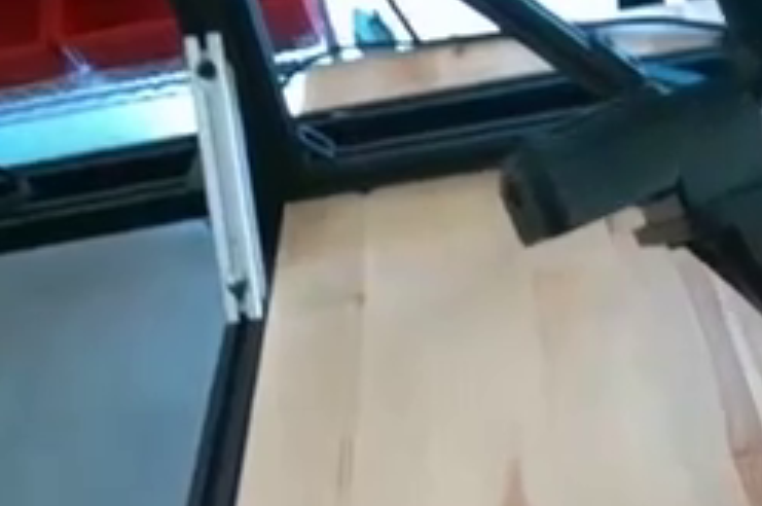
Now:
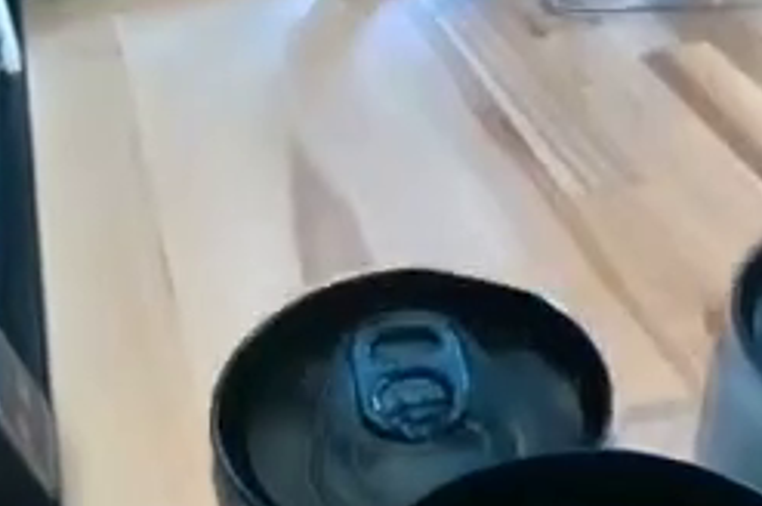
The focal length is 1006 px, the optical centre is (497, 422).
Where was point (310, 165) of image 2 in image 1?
[524, 505]
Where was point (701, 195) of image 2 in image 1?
out of view
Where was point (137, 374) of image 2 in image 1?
out of view
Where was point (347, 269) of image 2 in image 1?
out of view
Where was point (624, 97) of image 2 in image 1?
out of view
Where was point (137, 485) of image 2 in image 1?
out of view
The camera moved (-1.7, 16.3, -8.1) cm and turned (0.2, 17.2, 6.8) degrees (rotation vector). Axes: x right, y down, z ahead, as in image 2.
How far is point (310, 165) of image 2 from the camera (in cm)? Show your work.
Same point in image 1: (524, 505)
Lens distortion: small
Corrected for the turn = (524, 505) rotated by (-0.2, -17.2, -6.8) degrees = (226, 526)
Disparity in y = 526 - 165 = 361 px
Pixels from centre = 526 - 422 = 104 px
Depth = (focal length * move down - pixels from centre * move ahead) / disparity = (1006 * 16.3 - 104 * (-8.1)) / 361 = (16397.8 - (-842.4)) / 361 = 17240.2 / 361 = 47.8 cm
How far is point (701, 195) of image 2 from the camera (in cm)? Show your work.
Same point in image 1: out of view, so can't triangulate
Depth by eye: about 45.1 cm
